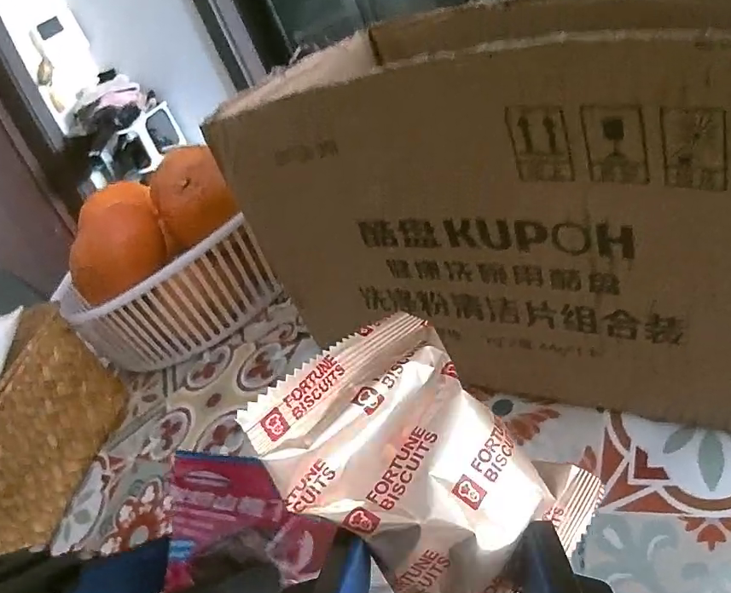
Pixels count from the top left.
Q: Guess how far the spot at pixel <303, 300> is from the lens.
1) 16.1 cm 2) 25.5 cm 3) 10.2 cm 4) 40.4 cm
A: 2
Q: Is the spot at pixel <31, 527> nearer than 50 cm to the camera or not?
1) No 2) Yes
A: 2
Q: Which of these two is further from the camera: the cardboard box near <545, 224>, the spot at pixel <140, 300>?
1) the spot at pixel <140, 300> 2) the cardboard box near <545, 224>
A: 1
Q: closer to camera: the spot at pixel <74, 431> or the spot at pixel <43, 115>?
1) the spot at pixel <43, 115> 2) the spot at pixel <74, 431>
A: 2
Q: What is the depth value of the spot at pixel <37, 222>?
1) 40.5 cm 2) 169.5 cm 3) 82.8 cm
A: 2
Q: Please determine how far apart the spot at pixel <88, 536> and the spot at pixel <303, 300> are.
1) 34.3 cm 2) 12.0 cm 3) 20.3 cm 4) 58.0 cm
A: 3
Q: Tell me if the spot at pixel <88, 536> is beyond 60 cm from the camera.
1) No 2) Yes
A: 1
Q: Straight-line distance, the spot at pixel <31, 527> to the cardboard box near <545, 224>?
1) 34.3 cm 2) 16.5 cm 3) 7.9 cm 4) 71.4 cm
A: 1
